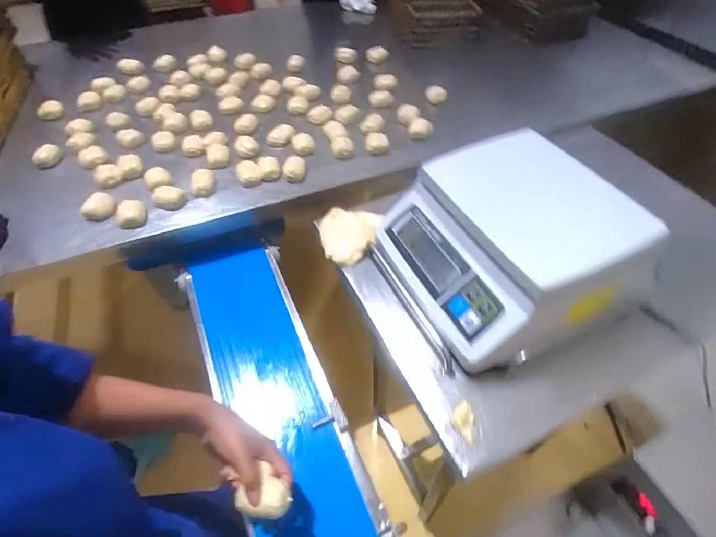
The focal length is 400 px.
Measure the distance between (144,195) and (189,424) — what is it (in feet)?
1.96

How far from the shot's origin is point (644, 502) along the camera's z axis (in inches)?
19.19

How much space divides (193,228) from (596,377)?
779mm

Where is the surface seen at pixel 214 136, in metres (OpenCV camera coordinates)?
(-0.317, -0.292, 0.887)

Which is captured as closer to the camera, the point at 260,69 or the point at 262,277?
the point at 262,277

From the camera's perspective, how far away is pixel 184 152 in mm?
900

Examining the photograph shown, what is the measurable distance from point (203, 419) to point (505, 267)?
1.253 ft

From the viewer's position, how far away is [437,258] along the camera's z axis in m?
0.50

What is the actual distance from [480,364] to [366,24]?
1.46 metres

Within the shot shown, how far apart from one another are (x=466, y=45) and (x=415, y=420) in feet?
4.04

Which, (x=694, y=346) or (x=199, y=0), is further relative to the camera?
(x=199, y=0)

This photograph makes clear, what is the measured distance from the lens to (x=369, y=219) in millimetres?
626

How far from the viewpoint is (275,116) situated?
3.340ft

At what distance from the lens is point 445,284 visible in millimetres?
487

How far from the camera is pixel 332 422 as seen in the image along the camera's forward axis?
24.52 inches

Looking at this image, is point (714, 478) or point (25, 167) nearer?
point (714, 478)

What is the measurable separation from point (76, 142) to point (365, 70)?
2.534 ft

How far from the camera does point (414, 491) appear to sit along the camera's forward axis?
1161 millimetres

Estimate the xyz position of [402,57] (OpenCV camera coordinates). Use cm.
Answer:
(13.8, -65.1, 123.9)

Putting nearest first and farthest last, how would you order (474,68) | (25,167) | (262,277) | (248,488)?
1. (248,488)
2. (262,277)
3. (25,167)
4. (474,68)

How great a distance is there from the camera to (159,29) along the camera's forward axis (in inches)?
50.80

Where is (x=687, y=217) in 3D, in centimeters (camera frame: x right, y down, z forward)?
(49.1, -7.7, 60.1)

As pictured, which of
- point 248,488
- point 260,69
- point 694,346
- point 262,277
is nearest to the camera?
point 248,488
